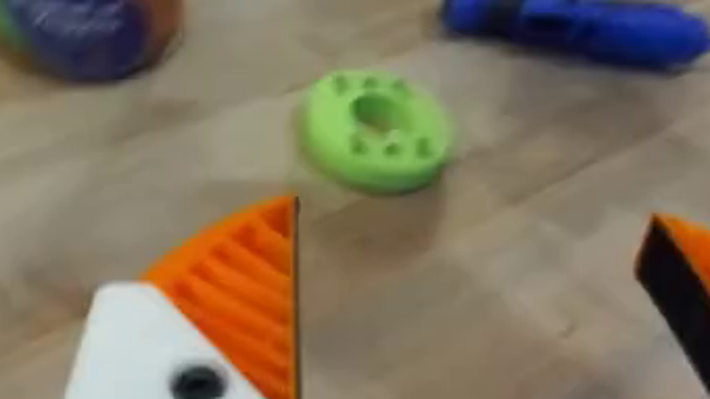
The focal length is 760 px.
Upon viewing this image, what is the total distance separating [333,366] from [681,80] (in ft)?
1.296

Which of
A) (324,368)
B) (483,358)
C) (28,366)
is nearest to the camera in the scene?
(28,366)

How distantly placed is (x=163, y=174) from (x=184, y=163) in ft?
0.048

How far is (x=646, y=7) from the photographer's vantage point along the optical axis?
568 millimetres

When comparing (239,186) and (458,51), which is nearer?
(239,186)

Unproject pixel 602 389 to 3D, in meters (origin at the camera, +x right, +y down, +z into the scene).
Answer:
(0.121, 0.093, 0.386)

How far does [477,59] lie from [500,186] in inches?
4.92

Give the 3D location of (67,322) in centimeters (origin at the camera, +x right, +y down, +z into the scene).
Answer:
(-12.7, 5.5, 32.8)

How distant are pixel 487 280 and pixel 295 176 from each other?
11.8 centimetres

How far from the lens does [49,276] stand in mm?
340

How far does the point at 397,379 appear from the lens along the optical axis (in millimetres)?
357

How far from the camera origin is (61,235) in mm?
356

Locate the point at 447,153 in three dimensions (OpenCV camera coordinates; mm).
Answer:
(56, -28, 472)

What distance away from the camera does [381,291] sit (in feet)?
1.272

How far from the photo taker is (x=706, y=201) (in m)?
0.508

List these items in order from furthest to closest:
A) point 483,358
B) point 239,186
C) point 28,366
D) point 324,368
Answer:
point 239,186 → point 483,358 → point 324,368 → point 28,366

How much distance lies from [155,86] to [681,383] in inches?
12.93

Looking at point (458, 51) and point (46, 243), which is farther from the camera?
point (458, 51)

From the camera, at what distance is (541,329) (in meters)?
0.400

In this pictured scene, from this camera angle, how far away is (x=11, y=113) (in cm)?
39.9

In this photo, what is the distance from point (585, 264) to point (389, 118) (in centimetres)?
14.1

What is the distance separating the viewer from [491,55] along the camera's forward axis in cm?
55.8

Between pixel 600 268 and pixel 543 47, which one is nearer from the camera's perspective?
pixel 600 268
